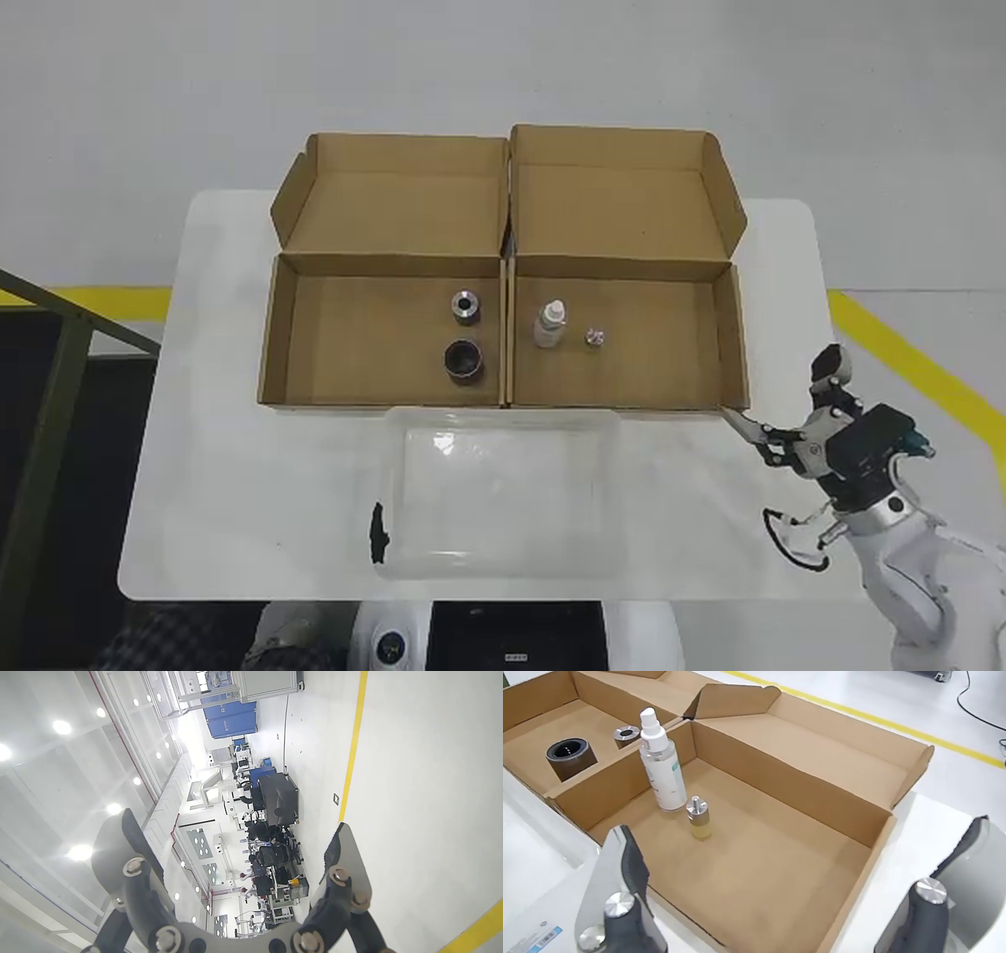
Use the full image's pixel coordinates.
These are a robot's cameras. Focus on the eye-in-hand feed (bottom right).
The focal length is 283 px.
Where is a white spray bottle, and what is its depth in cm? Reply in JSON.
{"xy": [659, 767], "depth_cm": 33.5}
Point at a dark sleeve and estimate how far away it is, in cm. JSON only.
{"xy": [571, 758], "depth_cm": 34.6}
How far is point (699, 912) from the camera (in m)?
0.297
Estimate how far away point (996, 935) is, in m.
0.304
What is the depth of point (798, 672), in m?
2.450
